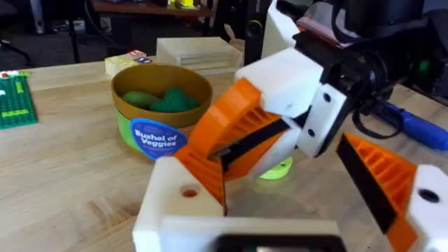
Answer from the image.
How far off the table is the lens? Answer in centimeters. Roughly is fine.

28 cm

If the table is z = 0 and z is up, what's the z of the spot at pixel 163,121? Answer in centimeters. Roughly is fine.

9 cm

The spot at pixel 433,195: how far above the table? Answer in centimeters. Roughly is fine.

22 cm

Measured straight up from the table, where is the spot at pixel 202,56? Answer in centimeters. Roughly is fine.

4 cm

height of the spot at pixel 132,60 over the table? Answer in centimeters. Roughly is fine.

3 cm

